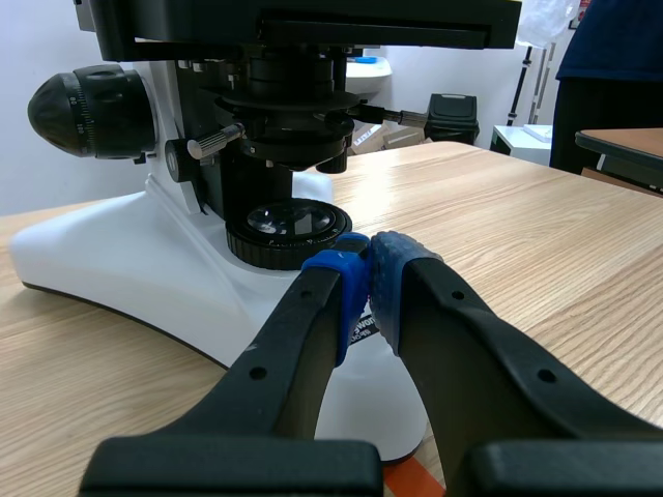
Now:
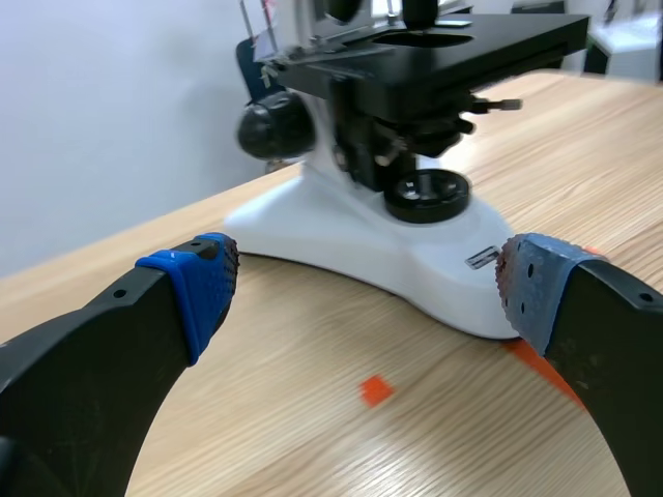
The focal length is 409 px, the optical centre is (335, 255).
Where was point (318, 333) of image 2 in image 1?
[97, 426]
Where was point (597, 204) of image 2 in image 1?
[504, 276]
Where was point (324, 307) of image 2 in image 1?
[126, 380]
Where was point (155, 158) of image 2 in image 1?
[25, 167]
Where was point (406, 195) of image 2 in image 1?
[259, 226]
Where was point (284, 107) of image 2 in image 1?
[106, 80]
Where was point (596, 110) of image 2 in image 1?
[503, 182]
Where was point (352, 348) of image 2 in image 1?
hidden
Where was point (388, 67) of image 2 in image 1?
out of view
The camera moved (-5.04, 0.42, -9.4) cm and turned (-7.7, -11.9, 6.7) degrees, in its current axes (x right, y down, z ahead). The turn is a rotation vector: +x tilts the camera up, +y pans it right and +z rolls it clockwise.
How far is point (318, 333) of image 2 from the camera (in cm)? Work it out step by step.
In image 1: (97, 426)
Lens distortion: small
With the camera's turn undone = (97, 426) rotated by (7.7, 11.9, -6.7) degrees = (223, 372)
Shift in x = 223 − 318 = -95 px
Pixels from centre = 223 − 335 = -112 px
Depth = (focal length × move right − pixels from centre × move ahead) ÷ shift = (409 × (-5.04) − (-112) × (-9.4)) ÷ (-95) = (-2061.36 − 1052.8) ÷ (-95) = -3114.16 ÷ (-95) = 32.8 cm
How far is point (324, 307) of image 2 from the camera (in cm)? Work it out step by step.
In image 1: (126, 380)
Lens distortion: small
With the camera's turn undone = (126, 380) rotated by (7.7, 11.9, -6.7) degrees = (240, 331)
Shift in x = 240 − 324 = -84 px
Pixels from centre = 240 − 335 = -95 px
Depth = (focal length × move right − pixels from centre × move ahead) ÷ shift = (409 × (-5.04) − (-95) × (-9.4)) ÷ (-84) = (-2061.36 − 893) ÷ (-84) = -2954.36 ÷ (-84) = 35.2 cm
